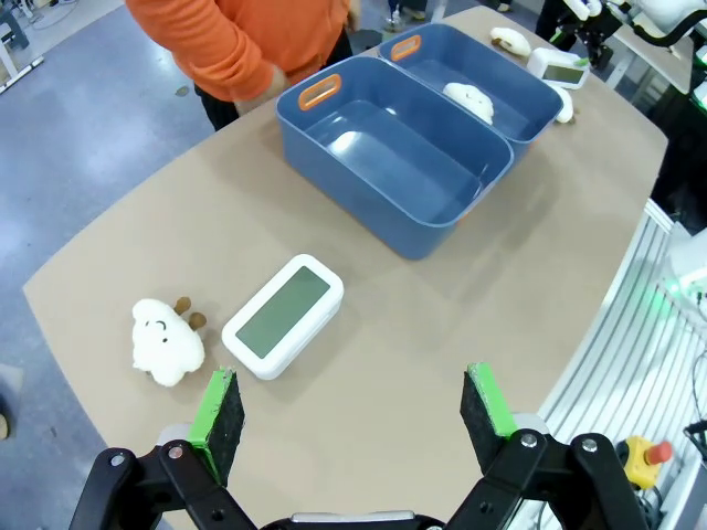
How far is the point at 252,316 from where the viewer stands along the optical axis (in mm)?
405

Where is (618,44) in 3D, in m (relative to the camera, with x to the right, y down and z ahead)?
(2.231, -1.907, 2.449)

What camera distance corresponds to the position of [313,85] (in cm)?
52.0

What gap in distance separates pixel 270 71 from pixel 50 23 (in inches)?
138.52

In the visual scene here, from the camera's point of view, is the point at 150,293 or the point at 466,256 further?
the point at 466,256

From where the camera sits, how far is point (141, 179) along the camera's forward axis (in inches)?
62.66

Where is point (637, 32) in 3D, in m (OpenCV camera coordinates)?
(0.566, -0.474, 0.544)

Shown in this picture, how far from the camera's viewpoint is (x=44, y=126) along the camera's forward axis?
5.580 feet

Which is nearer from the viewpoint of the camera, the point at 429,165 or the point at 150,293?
the point at 150,293

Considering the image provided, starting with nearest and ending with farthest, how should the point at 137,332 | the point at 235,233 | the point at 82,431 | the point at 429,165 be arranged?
the point at 137,332, the point at 235,233, the point at 429,165, the point at 82,431

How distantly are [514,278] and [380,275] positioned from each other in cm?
18.4

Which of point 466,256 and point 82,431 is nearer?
point 466,256

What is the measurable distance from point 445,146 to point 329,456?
0.452m

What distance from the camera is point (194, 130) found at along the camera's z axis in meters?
1.734

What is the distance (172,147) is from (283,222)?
4.866ft

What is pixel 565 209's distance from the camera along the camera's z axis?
1.887 ft

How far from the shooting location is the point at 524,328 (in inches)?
18.87

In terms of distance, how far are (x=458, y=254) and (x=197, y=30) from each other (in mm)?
491

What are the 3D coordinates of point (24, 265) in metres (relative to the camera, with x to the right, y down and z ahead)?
(-1.445, -0.024, 1.341)

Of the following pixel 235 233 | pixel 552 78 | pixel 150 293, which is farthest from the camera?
pixel 552 78

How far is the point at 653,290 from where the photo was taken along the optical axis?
709 mm

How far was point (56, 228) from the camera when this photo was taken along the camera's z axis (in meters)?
1.441

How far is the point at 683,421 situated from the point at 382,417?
2.290 ft
